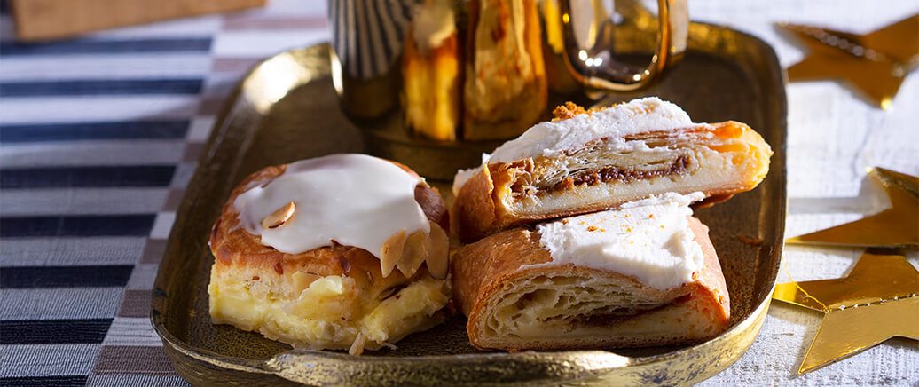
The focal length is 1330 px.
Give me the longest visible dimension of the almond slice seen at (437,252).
roughly 18 millimetres

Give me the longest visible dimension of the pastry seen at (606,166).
roughly 101 millimetres

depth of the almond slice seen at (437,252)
roughly 431 millimetres

